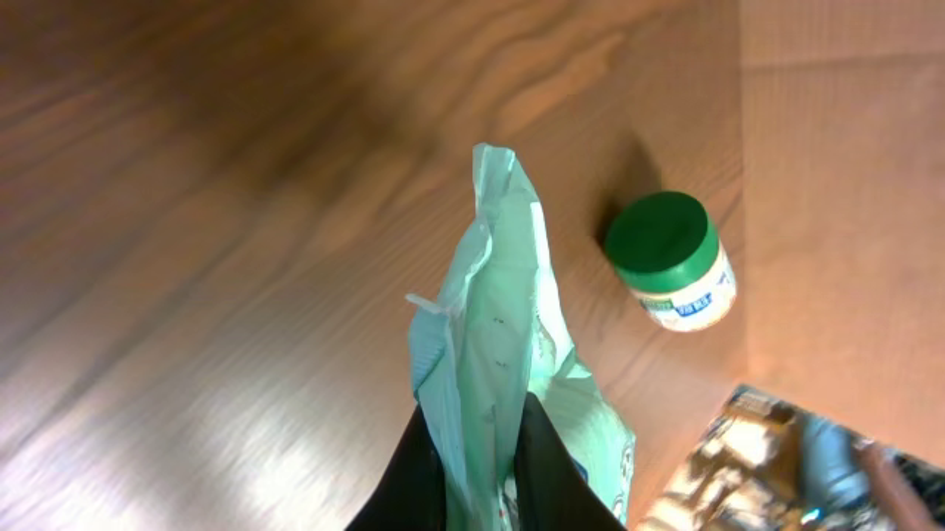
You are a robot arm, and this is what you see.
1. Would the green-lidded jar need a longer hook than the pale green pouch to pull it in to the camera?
yes
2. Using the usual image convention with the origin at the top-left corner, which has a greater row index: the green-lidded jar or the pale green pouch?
the pale green pouch
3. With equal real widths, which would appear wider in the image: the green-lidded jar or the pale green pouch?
the pale green pouch
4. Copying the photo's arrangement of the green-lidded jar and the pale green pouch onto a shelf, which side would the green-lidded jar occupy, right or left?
right
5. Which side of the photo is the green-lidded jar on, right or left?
right
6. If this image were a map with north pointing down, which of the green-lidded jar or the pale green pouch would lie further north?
the pale green pouch
